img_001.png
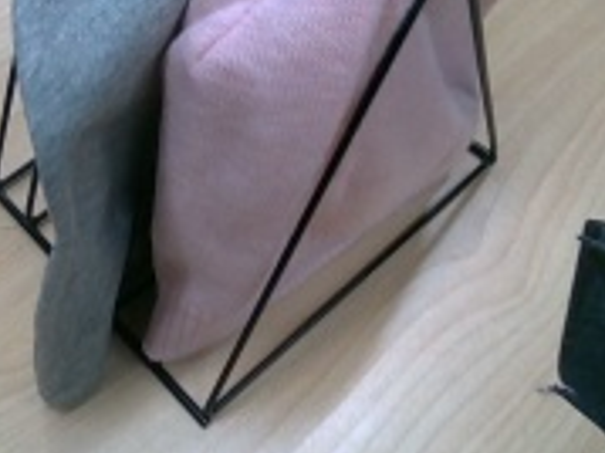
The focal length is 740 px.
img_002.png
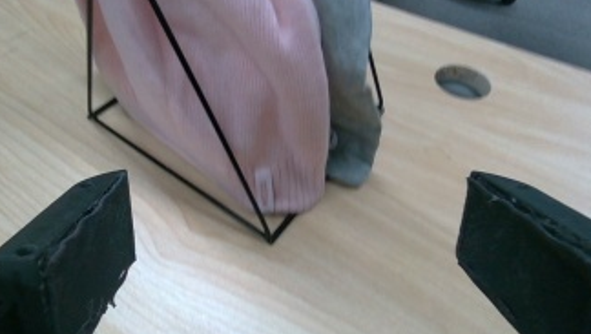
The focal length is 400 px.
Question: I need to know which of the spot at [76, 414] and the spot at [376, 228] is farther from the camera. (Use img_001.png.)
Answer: The spot at [376, 228].

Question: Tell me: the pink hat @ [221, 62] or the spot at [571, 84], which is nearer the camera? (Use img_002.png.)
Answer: The pink hat @ [221, 62].

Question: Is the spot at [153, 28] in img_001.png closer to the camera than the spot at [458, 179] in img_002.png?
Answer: Yes.

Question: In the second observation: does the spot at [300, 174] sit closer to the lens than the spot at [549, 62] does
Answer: Yes.

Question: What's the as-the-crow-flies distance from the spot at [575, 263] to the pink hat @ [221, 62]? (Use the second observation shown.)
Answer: 15.9 centimetres.

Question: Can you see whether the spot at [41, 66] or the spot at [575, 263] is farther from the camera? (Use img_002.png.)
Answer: The spot at [41, 66].

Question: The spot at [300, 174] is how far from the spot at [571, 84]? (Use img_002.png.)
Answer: 29.5 centimetres.

